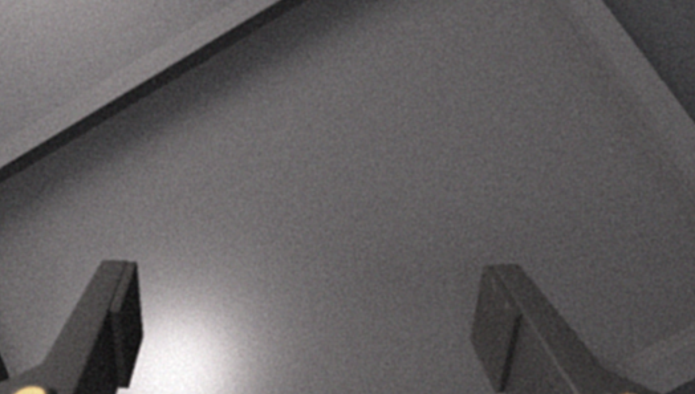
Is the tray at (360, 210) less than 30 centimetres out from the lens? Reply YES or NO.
YES.
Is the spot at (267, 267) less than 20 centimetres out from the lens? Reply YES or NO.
YES.
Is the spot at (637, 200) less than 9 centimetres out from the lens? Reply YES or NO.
NO.
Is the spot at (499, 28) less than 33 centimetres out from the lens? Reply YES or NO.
YES.
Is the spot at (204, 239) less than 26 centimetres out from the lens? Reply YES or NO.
YES.
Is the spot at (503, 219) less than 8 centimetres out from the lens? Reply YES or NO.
NO.
